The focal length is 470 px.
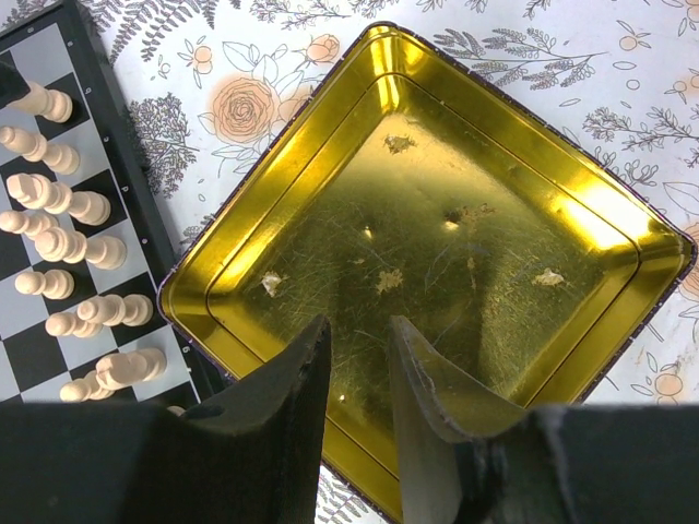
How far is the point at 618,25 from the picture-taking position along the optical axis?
0.810 ft

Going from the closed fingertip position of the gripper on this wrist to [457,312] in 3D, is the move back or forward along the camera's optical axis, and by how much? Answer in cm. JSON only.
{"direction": "forward", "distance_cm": 9.4}

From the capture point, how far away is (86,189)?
26.7 cm

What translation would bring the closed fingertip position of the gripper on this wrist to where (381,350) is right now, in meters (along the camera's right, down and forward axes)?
(0.013, 0.027, 0.098)

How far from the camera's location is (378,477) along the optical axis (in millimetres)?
209

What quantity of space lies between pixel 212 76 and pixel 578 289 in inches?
9.29

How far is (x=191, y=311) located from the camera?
0.781ft

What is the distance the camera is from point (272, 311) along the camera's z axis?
0.258 metres

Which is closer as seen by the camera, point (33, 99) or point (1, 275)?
point (33, 99)

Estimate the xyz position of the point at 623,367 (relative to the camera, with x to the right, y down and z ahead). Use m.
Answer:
(0.138, 0.053, 0.232)

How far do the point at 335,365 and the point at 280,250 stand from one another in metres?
0.069

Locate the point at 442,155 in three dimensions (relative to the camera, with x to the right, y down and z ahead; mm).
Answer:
(50, -57, 251)

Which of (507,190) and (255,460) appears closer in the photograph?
(255,460)

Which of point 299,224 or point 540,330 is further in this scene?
point 299,224

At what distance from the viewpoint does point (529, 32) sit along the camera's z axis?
0.833 feet

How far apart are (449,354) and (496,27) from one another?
0.179m

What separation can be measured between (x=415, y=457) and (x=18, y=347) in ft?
0.894

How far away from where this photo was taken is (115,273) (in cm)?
26.0

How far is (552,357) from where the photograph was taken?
0.234 metres

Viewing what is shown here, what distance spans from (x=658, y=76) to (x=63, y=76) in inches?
12.92

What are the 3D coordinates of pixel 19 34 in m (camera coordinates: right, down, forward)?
(-0.195, -0.135, 0.283)

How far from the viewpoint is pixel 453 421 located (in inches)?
2.58

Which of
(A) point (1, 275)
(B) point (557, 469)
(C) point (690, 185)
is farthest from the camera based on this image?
(A) point (1, 275)

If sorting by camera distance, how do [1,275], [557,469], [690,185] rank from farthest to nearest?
[1,275], [690,185], [557,469]

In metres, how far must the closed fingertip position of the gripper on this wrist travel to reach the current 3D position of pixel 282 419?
0.081

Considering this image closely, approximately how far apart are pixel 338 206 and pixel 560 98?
0.132 m

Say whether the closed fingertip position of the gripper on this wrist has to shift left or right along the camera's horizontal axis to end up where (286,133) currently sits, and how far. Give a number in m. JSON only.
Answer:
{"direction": "left", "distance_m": 0.032}
